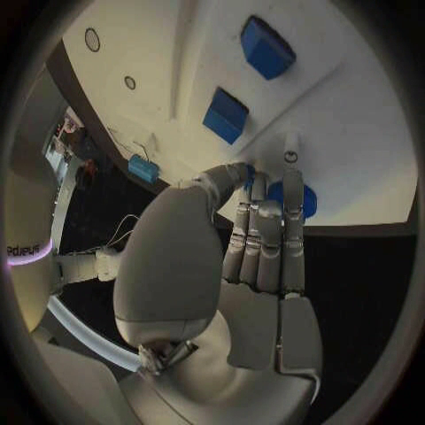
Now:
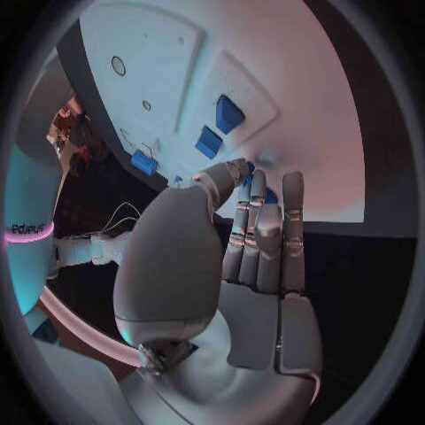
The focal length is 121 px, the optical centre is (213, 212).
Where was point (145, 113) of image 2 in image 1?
[130, 96]
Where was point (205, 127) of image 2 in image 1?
[219, 90]
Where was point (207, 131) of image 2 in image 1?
[223, 95]
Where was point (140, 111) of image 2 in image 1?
[124, 94]
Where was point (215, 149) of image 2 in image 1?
[239, 124]
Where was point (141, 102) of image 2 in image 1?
[123, 80]
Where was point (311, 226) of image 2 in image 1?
[345, 229]
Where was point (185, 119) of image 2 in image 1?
[185, 90]
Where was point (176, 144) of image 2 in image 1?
[176, 136]
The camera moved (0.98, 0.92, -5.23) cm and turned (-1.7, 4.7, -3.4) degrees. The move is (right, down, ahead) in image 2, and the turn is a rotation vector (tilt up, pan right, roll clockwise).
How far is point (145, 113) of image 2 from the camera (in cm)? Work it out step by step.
Match in image 1: (130, 96)
Lens distortion: too large to triangulate
Depth ≈ 12.0 cm
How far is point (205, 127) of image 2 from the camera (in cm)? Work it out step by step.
Match in image 1: (219, 90)
Lens distortion: too large to triangulate
Depth ≈ 10.5 cm
